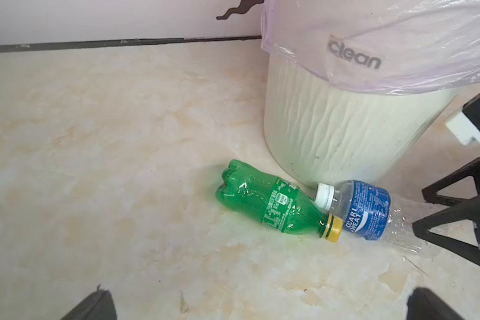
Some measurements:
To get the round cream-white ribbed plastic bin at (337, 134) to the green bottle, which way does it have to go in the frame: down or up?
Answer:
down
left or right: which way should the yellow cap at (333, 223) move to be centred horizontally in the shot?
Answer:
left
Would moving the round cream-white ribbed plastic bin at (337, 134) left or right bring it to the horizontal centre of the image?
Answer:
left
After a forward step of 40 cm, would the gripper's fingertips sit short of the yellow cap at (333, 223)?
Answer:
no
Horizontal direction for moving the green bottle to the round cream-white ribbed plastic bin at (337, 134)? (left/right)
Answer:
right
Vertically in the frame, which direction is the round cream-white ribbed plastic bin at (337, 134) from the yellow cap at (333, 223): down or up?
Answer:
up
